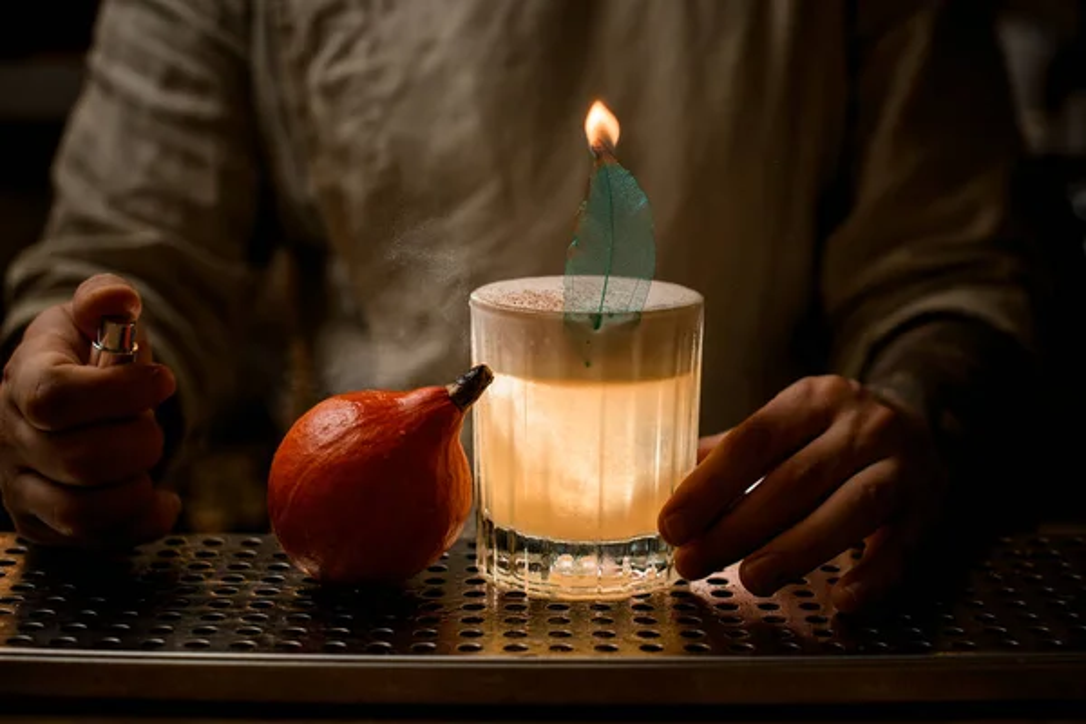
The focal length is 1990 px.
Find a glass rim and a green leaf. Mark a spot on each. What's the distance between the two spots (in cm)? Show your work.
Glass rim: at (560, 314), depth ≈ 65.3 cm
Green leaf: at (610, 248), depth ≈ 66.8 cm
Offset in the image plane ≈ 2.8 cm
Depth offset = 66.8 − 65.3 = 1.5 cm
Distance = √(offset in the image plane² + depth offset²) = √(2.8² + 1.5²) = 3.2 cm
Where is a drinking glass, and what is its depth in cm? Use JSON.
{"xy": [580, 437], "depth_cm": 66.7}
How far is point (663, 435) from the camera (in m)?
0.677
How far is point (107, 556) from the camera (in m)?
0.731
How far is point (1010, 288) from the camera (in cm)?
95.1
